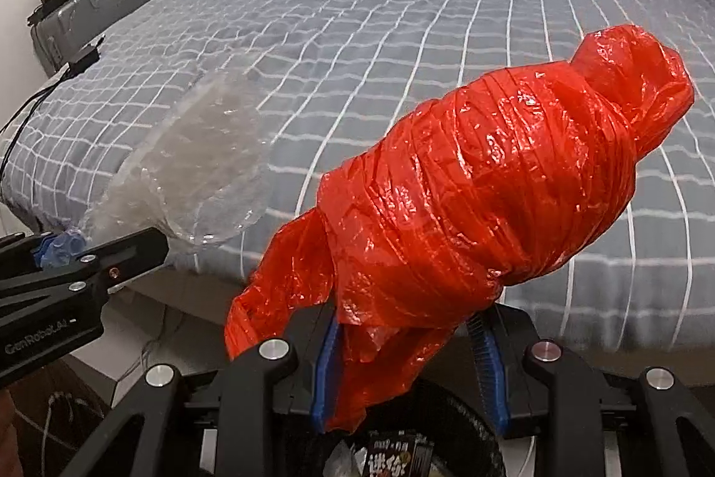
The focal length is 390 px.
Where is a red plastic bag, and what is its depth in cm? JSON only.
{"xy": [496, 180], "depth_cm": 7.6}
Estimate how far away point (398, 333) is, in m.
0.092
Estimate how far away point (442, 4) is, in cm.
53.6
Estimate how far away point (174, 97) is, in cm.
39.4
